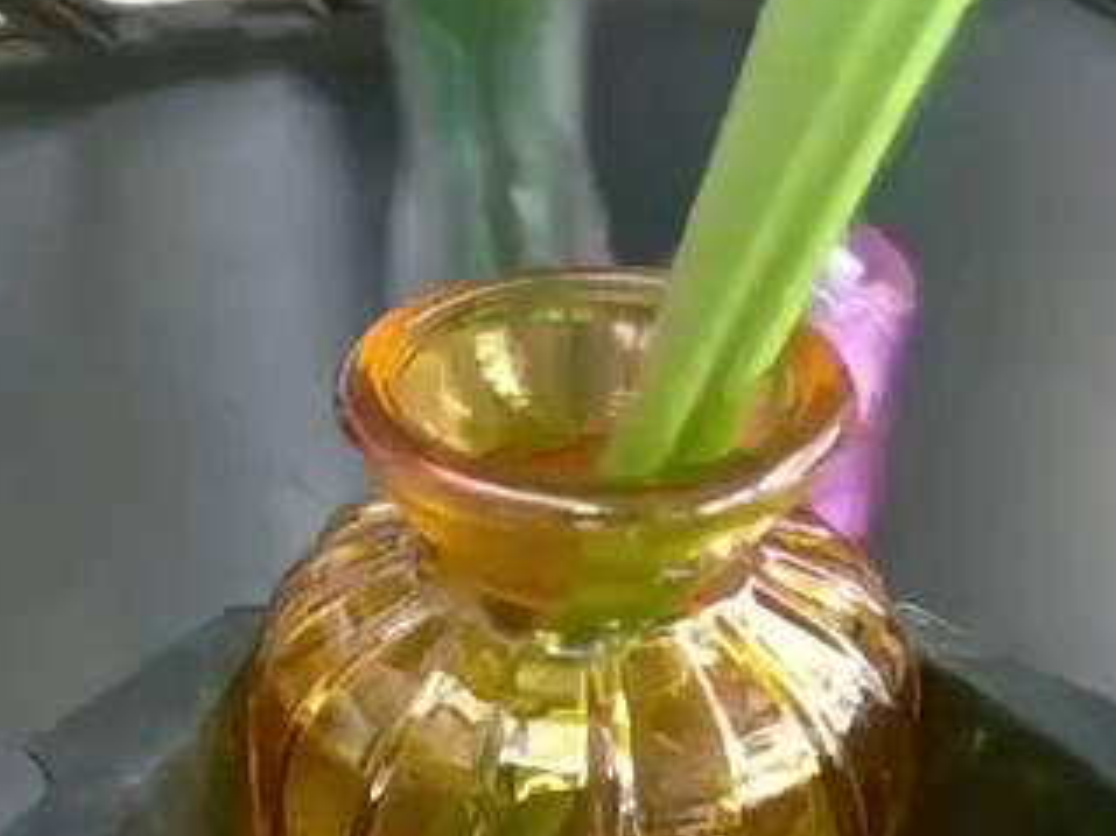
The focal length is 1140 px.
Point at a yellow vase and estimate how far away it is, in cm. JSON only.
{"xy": [589, 694], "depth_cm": 7.6}
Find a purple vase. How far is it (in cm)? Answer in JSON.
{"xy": [869, 288], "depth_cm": 23.8}
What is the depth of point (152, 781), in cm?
7.0
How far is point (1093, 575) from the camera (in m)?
0.27
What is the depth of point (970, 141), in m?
0.46
